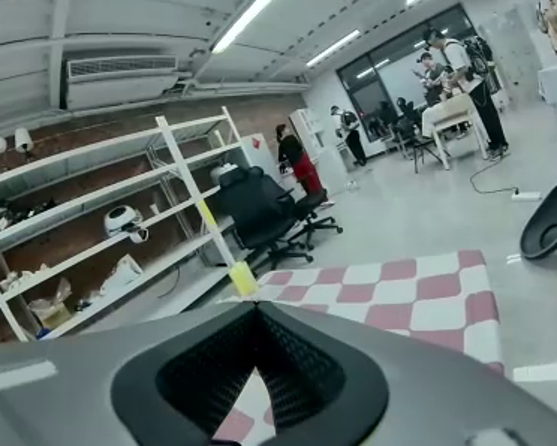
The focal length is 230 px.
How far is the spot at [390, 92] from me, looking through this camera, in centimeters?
Around 442.6 centimeters

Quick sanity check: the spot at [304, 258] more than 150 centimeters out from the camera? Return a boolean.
True

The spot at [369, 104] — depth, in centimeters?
Around 473.9 centimeters

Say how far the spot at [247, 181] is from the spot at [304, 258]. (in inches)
Around 39.8 inches

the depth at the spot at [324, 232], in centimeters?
Around 261.0 centimeters

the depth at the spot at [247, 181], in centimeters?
Around 241.5 centimeters

